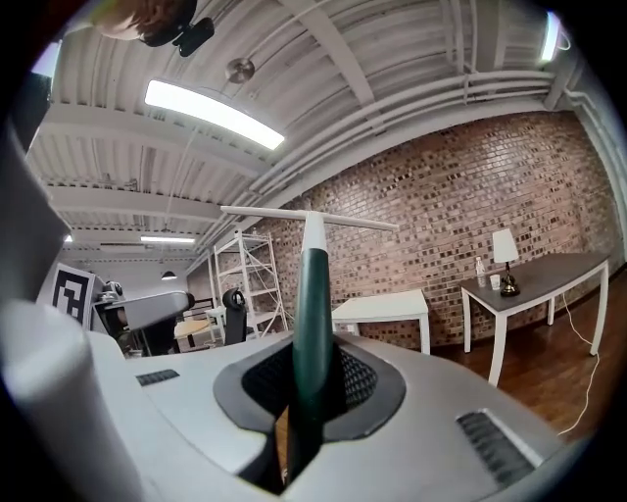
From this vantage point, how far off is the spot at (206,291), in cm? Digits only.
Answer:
434.4
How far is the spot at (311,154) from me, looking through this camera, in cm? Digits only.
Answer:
162.9
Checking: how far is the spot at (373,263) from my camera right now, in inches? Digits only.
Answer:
63.1
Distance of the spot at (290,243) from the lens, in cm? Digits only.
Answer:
229.3
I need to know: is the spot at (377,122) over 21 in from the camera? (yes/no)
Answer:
yes
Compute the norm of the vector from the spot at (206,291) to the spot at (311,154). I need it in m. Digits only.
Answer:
5.289
